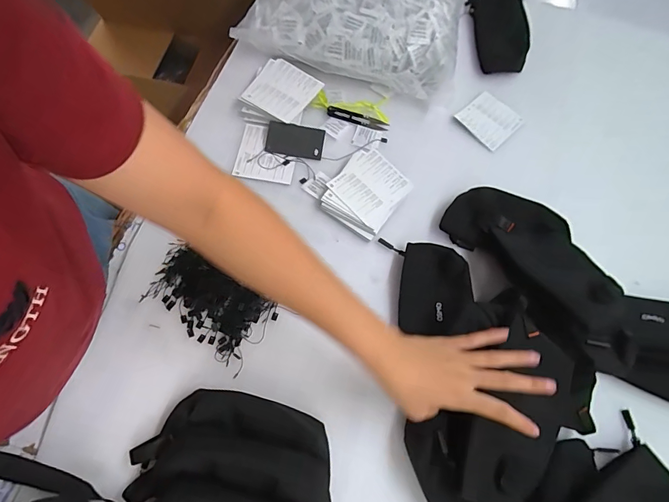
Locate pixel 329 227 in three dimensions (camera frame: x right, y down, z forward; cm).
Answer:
(-0.8, -3.5, 59.2)

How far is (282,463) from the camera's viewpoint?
0.41 meters

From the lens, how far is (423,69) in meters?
0.68

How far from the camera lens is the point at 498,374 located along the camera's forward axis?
0.41 m

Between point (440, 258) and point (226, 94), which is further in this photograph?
point (226, 94)

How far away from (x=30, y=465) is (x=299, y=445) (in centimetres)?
29.8

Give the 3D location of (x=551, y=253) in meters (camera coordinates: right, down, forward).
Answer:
(0.287, 0.004, 0.528)

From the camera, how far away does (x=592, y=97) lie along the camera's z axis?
1.08 metres

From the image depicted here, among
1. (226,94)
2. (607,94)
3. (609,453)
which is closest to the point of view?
(609,453)

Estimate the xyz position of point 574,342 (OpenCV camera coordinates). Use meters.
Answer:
(0.267, 0.102, 0.444)

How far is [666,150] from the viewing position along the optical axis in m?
1.09

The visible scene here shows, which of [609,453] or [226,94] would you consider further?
[226,94]

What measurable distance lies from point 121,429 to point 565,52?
1.23 m

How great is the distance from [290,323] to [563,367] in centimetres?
32.3

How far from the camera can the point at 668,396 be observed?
0.53 meters

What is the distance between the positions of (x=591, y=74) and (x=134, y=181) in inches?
46.70

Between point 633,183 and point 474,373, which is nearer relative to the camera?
point 474,373

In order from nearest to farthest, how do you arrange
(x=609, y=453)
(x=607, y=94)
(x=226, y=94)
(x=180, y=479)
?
1. (x=180, y=479)
2. (x=609, y=453)
3. (x=226, y=94)
4. (x=607, y=94)

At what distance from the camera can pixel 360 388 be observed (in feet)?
1.59

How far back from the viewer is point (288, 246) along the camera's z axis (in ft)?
1.14

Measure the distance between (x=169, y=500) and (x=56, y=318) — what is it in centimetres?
21.2

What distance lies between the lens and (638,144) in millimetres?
1086

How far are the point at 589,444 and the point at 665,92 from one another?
3.246 ft
